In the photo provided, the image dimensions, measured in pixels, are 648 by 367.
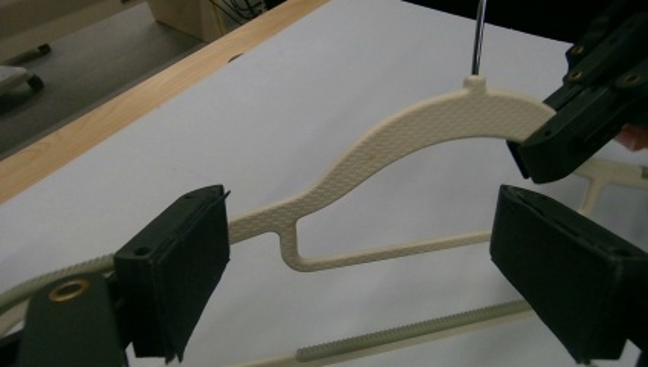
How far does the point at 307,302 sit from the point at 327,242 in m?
0.049

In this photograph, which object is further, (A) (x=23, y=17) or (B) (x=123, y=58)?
(B) (x=123, y=58)

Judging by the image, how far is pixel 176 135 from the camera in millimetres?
351

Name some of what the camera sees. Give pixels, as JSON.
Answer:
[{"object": "hanger", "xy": [427, 121]}]

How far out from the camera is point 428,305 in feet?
0.752

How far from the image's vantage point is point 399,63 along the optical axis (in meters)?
0.419

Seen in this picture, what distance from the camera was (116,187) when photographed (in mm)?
309

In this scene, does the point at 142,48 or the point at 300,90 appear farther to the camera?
the point at 142,48

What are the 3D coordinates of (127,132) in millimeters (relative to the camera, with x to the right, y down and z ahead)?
(-213, -56, 357)

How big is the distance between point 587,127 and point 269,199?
0.739 ft

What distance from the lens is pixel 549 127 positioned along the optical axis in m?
0.141

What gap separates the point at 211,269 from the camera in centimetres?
8.9

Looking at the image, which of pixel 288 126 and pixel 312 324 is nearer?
pixel 312 324

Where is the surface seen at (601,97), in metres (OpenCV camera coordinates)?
(0.117, -0.036, 0.139)

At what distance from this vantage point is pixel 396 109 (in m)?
0.364

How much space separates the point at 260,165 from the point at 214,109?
0.108 meters

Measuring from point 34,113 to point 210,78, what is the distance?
143.3 centimetres

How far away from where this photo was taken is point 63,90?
146.0 cm
